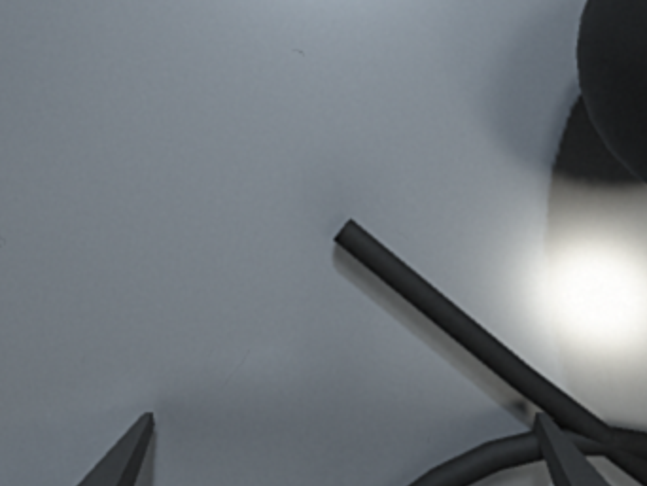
How far is it from the spot at pixel column 320, row 343 over to the spot at pixel column 154, row 386? (in cm) Round it. Approx. 4 centimeters
Are the camera and the spot at pixel column 356, row 34 separated by more than 5 centimeters? Yes
the depth at the spot at pixel column 154, row 386? (in cm) Round it. Approx. 14 centimeters
If you measured straight from the spot at pixel column 630, row 384 to the spot at pixel column 583, row 207 with a ruler, what would you get? (in cm) Round it. Approx. 4 centimeters
From the camera, how far is the spot at pixel column 34, row 263? (in cm) Round it. Approx. 14 centimeters
How far off is the spot at pixel column 583, row 207 from whoever took this picture? (in cm) Round it. Approx. 13 centimeters
